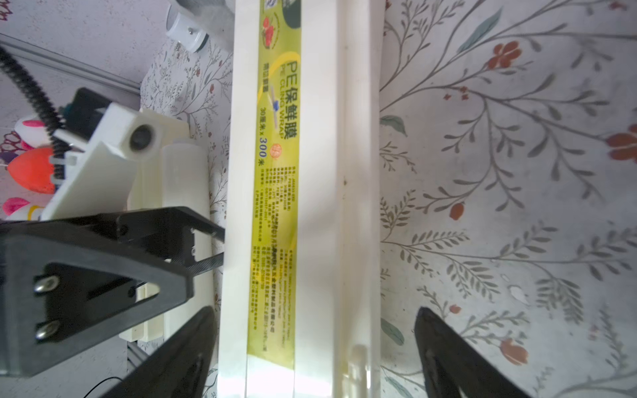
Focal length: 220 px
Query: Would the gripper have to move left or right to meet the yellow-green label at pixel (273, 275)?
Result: left
